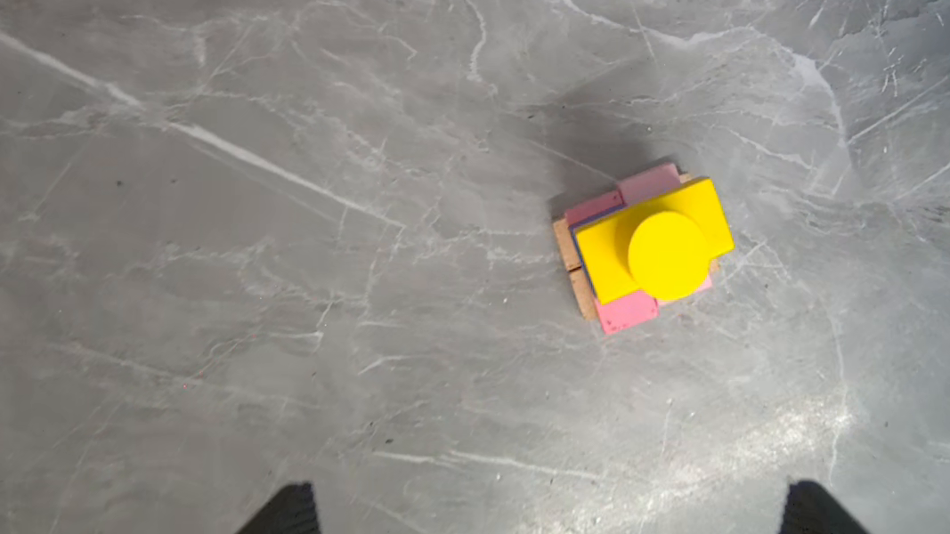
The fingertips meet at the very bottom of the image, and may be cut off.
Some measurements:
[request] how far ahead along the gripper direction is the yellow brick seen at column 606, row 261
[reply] About 14.4 centimetres.
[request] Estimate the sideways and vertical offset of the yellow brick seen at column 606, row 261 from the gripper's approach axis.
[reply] Right 2.5 centimetres, down 5.1 centimetres.
